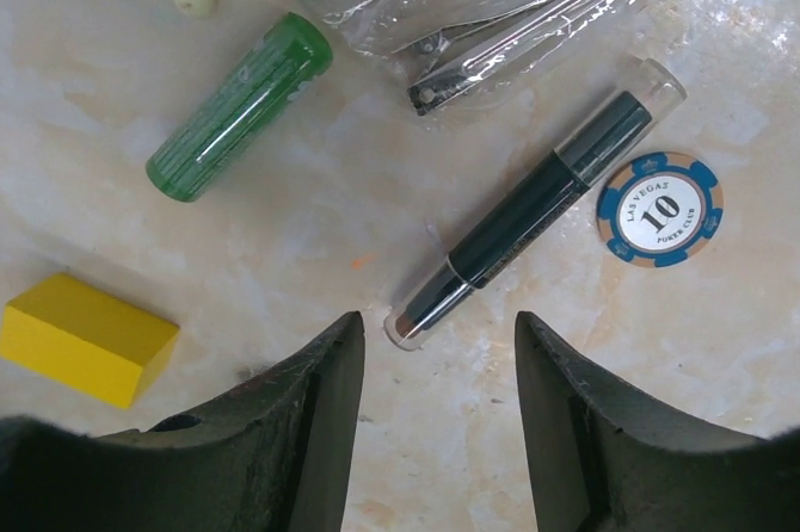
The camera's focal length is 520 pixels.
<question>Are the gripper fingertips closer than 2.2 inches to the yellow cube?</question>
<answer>No.</answer>
